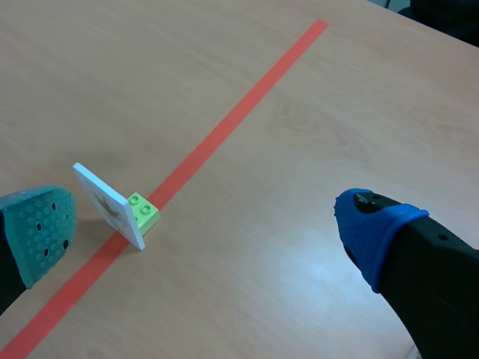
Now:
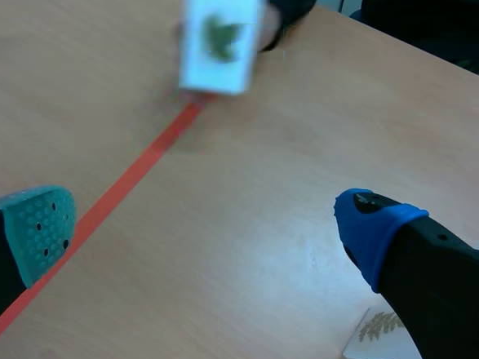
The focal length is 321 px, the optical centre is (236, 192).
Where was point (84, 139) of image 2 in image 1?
[131, 139]
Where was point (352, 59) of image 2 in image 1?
[405, 59]
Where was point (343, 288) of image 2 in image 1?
hidden
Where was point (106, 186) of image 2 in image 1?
[152, 187]
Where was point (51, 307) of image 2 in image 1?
[98, 306]
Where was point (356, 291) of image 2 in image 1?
hidden
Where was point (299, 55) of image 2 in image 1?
[349, 56]
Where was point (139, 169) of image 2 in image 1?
[185, 171]
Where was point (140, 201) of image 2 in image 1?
[186, 203]
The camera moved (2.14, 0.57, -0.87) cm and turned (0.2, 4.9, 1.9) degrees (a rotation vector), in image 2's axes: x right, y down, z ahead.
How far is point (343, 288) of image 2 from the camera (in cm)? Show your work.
Same point in image 1: hidden, so can't triangulate
Depth ≈ 33.1 cm
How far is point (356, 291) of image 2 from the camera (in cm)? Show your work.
Same point in image 1: hidden, so can't triangulate
Depth ≈ 33.1 cm
